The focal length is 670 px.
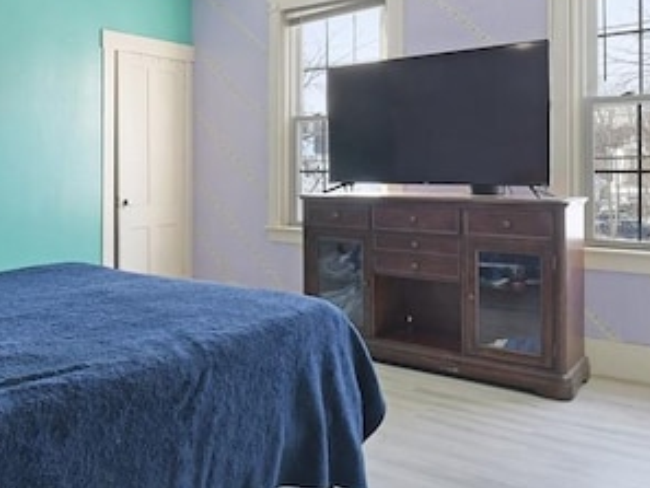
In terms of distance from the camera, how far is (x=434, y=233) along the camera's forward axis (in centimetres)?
402

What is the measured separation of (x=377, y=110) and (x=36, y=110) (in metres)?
2.24

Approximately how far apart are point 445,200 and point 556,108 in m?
0.88

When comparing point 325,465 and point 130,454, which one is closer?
point 130,454

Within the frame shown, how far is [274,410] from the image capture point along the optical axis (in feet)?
6.76

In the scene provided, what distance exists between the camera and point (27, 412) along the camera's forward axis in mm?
1329

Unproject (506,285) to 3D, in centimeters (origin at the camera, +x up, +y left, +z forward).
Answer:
(-20, -93, 390)

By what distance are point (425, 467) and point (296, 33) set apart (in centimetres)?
332

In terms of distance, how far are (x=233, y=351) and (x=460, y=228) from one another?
2.31m

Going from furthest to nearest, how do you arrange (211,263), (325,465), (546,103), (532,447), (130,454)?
(211,263) → (546,103) → (532,447) → (325,465) → (130,454)

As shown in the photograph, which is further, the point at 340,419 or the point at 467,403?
the point at 467,403

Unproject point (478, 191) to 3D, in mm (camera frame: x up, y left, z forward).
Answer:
(321, -850, 4107)

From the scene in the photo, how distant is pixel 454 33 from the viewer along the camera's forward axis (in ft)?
14.3

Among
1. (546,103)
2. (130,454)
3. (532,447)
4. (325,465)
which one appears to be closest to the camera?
(130,454)

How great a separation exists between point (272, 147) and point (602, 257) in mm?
2300

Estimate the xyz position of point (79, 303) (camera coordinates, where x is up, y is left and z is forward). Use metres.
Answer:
(-0.20, 0.84, 2.22)

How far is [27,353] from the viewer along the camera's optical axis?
5.30ft

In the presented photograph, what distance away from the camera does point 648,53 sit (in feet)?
13.0

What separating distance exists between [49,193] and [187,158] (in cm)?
145

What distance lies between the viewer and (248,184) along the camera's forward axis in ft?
17.4

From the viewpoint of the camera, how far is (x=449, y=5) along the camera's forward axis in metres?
4.36

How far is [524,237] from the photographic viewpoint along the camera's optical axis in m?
3.79

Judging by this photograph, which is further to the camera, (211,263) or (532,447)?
(211,263)
